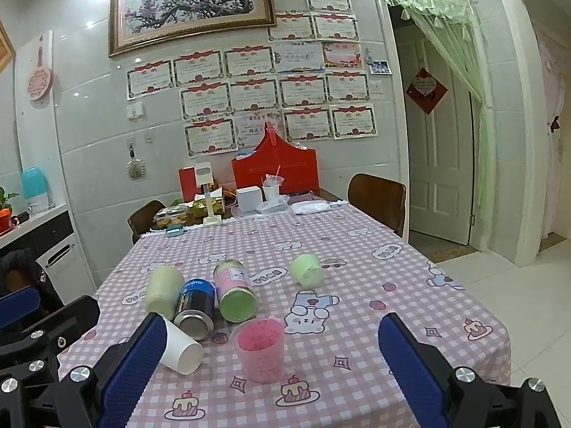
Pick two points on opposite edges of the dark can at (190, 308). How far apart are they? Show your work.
Real size ≈ 6.0 cm
Edge pixels: (177, 308), (214, 310)
Size in the image = √((214 − 177)² + (310 − 308)²) = 37 px
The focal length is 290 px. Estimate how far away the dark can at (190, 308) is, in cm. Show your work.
Depth = focal length × real size / size in the image = 290 × 6.0 / 37 = 47.0 cm
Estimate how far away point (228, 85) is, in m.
1.388
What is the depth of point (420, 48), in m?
1.840
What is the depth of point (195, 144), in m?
1.470
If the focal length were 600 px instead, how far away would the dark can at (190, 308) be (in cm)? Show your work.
Depth = focal length × real size / size in the image = 600 × 6.0 / 37 = 97.3 cm
